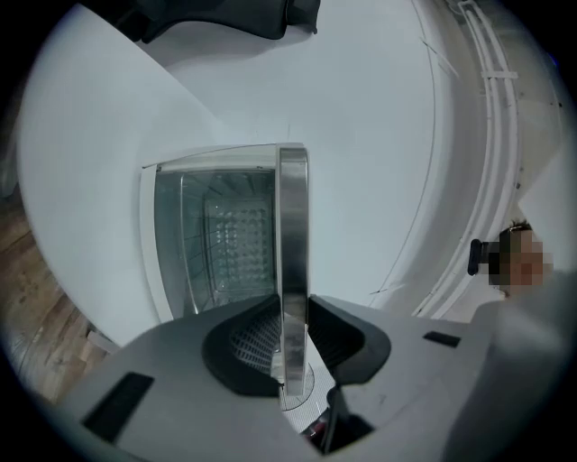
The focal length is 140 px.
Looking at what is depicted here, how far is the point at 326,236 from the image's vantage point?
781mm

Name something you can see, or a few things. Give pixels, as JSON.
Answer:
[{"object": "door handle", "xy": [294, 254]}]

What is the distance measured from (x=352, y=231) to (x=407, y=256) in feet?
2.998

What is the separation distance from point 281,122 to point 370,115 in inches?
18.30

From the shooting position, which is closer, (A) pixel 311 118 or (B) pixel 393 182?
(A) pixel 311 118

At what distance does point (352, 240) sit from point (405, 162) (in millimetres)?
619

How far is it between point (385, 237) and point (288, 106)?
40.33 inches

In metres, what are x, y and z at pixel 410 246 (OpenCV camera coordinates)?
(1.152, 0.175, 1.059)

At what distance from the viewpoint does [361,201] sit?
2.373 ft

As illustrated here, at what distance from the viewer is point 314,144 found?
54.8cm

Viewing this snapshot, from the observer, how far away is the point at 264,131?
19.14 inches

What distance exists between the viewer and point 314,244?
2.581 feet

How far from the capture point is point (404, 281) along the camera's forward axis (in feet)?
4.509

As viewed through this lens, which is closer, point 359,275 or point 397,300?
point 359,275

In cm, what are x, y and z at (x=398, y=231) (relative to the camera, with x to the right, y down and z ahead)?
(85.2, 2.2, 91.3)

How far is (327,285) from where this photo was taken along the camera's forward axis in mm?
991

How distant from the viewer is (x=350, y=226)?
2.574ft

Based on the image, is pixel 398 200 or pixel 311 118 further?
pixel 398 200
